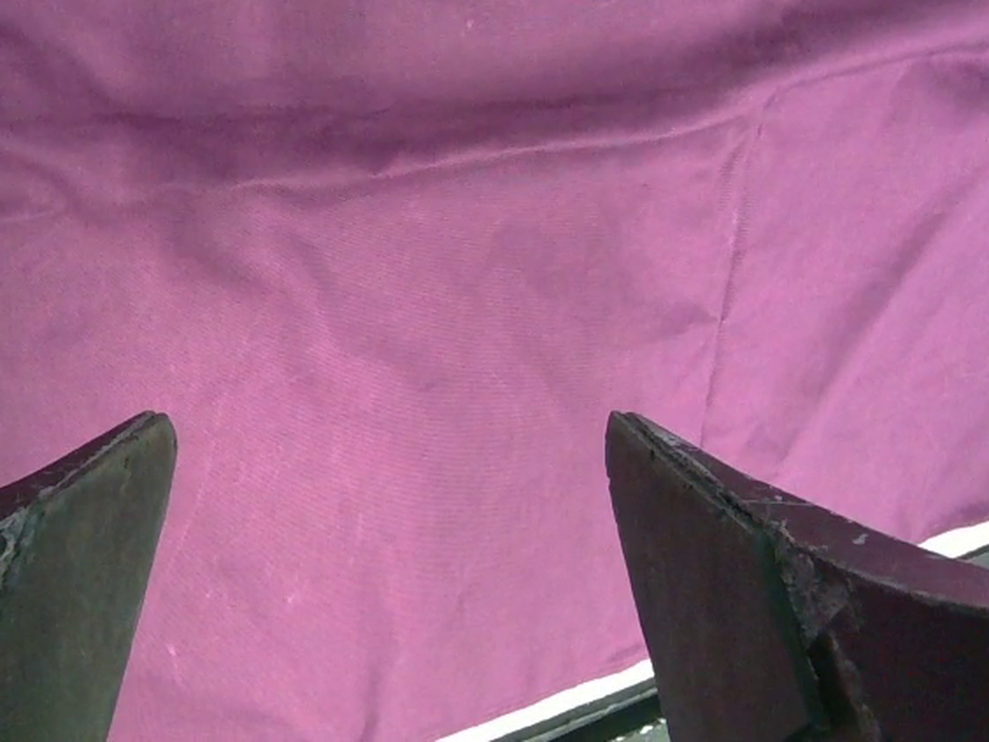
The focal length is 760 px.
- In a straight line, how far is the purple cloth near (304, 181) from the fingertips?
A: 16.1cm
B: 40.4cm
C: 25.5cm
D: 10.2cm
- D
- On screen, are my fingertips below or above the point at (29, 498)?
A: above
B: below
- A
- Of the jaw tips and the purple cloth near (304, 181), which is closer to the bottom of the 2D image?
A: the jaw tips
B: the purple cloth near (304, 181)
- A
